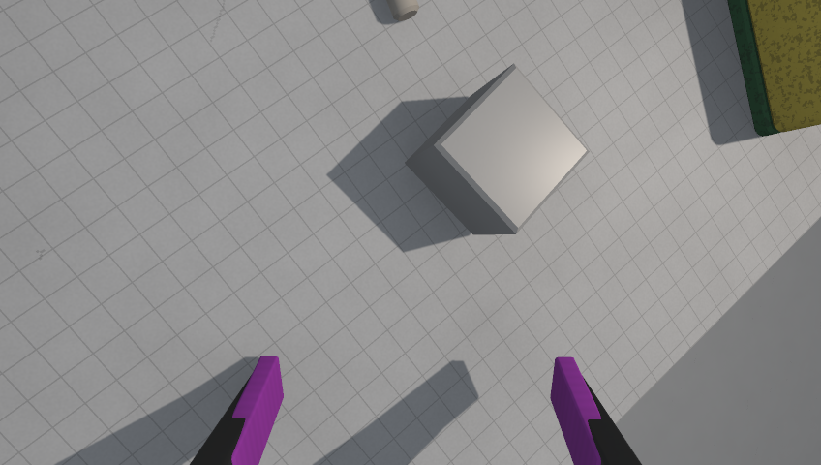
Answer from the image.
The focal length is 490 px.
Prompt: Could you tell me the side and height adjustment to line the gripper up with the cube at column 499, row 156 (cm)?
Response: 1.9 centimetres to the right and 5.5 centimetres up.

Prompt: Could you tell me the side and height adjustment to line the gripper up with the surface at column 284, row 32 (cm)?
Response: 3.6 centimetres to the left and 8.2 centimetres up.

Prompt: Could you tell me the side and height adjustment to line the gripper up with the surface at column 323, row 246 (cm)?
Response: 2.5 centimetres to the left and 2.8 centimetres up.

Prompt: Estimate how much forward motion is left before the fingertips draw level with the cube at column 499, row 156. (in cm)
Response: 1.1 centimetres.

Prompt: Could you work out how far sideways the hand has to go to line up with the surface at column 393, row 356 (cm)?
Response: 0.6 centimetres to the left.

